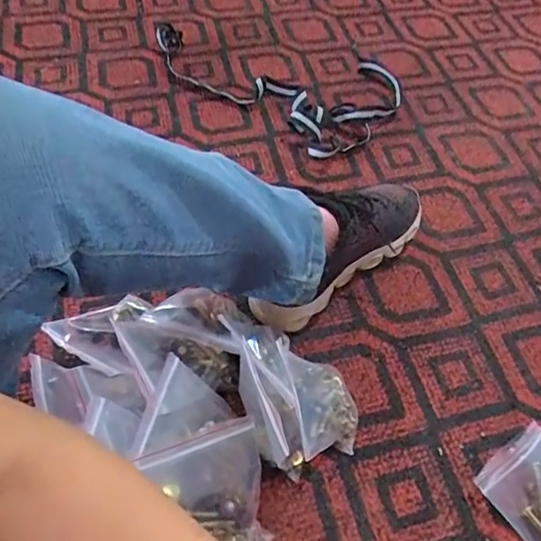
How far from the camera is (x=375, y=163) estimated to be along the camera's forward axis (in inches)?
29.65

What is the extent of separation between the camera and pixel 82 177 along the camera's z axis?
0.299 m

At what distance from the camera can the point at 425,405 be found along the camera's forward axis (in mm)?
558

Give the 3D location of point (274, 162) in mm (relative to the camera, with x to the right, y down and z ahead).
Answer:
(5, -148, 733)

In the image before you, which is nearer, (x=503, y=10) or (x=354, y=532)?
(x=354, y=532)

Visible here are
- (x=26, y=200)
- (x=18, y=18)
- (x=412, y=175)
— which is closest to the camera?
(x=26, y=200)

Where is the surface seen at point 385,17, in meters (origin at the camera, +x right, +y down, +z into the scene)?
(0.213, -0.470, 0.993)

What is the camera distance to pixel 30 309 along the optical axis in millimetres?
304

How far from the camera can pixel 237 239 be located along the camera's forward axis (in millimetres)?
434

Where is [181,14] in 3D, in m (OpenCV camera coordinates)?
(-0.156, -0.450, 0.937)

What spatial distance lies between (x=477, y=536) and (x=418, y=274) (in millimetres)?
290

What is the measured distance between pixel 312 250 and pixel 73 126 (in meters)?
0.269

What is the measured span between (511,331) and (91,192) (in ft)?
1.646

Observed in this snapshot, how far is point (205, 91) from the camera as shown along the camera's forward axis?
0.799 metres

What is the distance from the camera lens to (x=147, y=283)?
0.417 m

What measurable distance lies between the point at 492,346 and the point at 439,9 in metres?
0.728

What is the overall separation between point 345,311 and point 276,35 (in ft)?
1.770

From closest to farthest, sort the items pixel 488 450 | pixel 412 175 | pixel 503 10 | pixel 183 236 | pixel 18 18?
pixel 183 236 → pixel 488 450 → pixel 412 175 → pixel 18 18 → pixel 503 10

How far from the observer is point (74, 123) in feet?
0.979

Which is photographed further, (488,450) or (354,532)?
(488,450)

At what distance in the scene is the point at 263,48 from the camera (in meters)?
0.903

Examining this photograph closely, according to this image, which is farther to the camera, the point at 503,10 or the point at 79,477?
the point at 503,10

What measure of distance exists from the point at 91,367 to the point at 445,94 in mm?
689
